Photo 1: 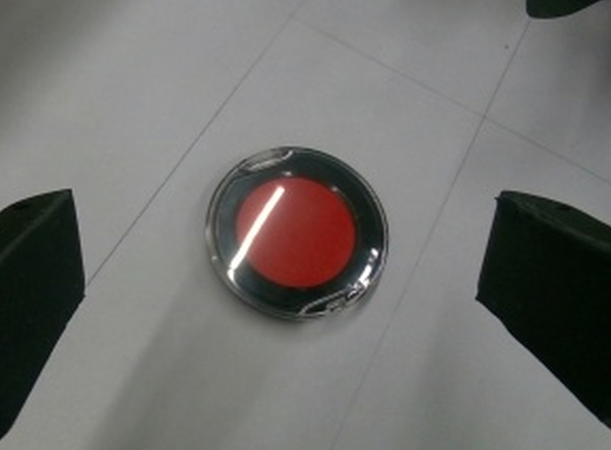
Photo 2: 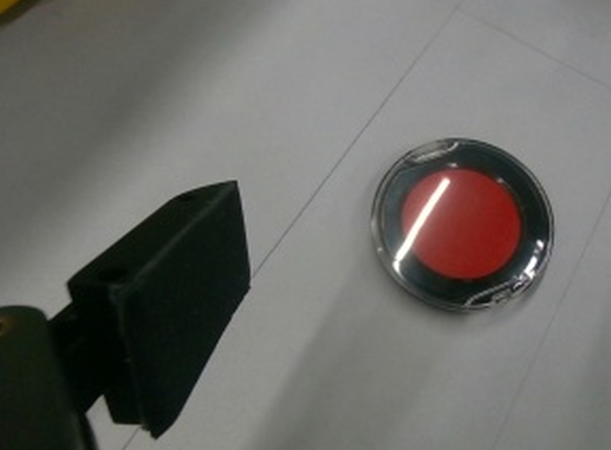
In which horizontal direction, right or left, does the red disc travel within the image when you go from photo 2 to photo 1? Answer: Left.
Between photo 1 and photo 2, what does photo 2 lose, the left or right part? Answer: Right.
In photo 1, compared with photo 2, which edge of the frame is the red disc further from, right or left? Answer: Right.
